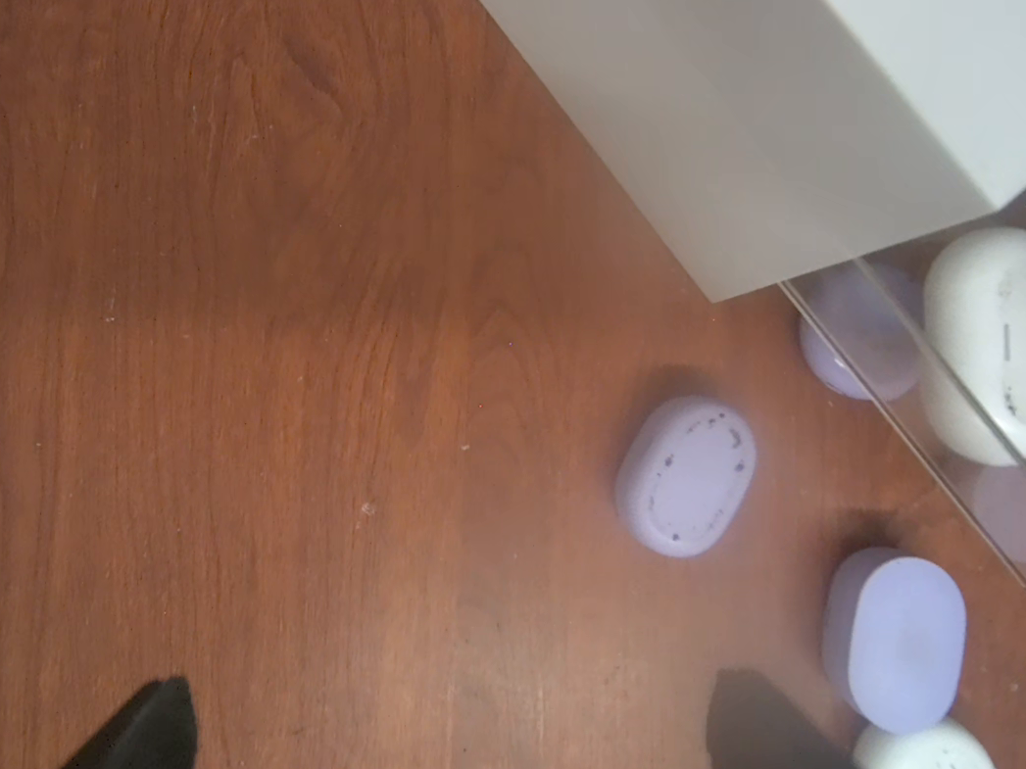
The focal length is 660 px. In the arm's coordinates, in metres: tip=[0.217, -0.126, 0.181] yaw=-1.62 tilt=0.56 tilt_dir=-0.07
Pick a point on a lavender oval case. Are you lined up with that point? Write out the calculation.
Lavender oval case: at (690, 462)
Where the gripper would land: (454, 490)
Offset right in the picture ≈ 0.086 m
Offset up in the picture ≈ 0.013 m
Picture right, in the arm's axes = (cos(yaw), sin(yaw)) = (cos(-1.62), sin(-1.62)) = (-0.049, -0.999)
Picture up, in the arm's axes = (-sin(yaw), cos(yaw)) = (0.999, -0.049)
Move = offset right × picture right + offset up × picture up = 0.086 × (-0.049, -0.999) + 0.013 × (0.999, -0.049) = (0.009, -0.087) m
Goal = tip + move = (0.217, -0.126) + (0.009, -0.087) = (0.226, -0.213) m
Distance to move = √(0.009² + (-0.087)²) = 0.087 m
Lined up (within 0.02 m)? 0.087 ≥ 0.02, so no
